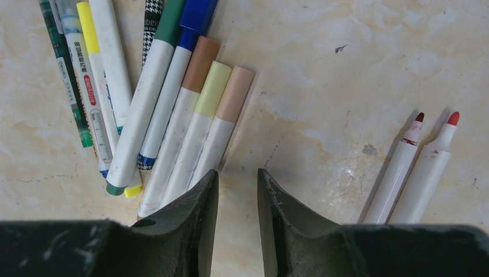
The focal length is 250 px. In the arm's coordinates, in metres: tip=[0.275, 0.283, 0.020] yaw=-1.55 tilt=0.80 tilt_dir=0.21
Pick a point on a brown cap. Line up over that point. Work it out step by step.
Brown cap: at (204, 55)
Going straight down, the gripper lands at: (239, 172)
Offset right in the image ~ -0.019 m
Offset up in the image ~ 0.068 m
Image right, in the arm's axes = (cos(yaw), sin(yaw)) = (cos(-1.55), sin(-1.55)) = (0.021, -1.000)
Image up, in the arm's axes = (-sin(yaw), cos(yaw)) = (1.000, 0.021)
Move = offset right * image right + offset up * image up = -0.019 * (0.021, -1.000) + 0.068 * (1.000, 0.021) = (0.068, 0.020) m
Target = tip + move = (0.275, 0.283) + (0.068, 0.020) = (0.343, 0.303) m
Length of the move = sqrt(0.068**2 + 0.020**2) = 0.071 m
Lined up already (within 0.02 m)? 0.071 >= 0.02, so no
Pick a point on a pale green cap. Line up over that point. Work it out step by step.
Pale green cap: at (219, 71)
Going straight down, the gripper lands at: (239, 172)
Offset right in the image ~ -0.011 m
Offset up in the image ~ 0.060 m
Image right, in the arm's axes = (cos(yaw), sin(yaw)) = (cos(-1.55), sin(-1.55)) = (0.021, -1.000)
Image up, in the arm's axes = (-sin(yaw), cos(yaw)) = (1.000, 0.021)
Move = offset right * image right + offset up * image up = -0.011 * (0.021, -1.000) + 0.060 * (1.000, 0.021) = (0.060, 0.012) m
Target = tip + move = (0.275, 0.283) + (0.060, 0.012) = (0.335, 0.295) m
Length of the move = sqrt(0.060**2 + 0.012**2) = 0.061 m
Lined up already (within 0.02 m)? 0.061 >= 0.02, so no
